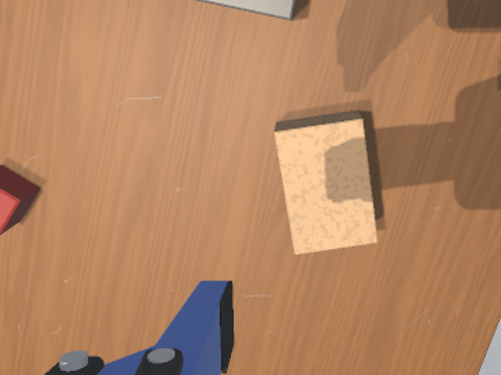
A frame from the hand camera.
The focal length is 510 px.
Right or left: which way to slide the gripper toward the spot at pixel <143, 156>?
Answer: Left.
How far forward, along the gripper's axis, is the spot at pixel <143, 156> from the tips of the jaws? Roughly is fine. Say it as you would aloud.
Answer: Two hundred two millimetres.
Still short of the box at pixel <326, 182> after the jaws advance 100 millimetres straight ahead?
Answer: Yes.
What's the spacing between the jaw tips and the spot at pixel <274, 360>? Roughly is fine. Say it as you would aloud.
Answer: Two hundred sixty-two millimetres.
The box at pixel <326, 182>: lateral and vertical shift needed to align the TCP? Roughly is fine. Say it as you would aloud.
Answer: Left: four millimetres and up: ten millimetres.
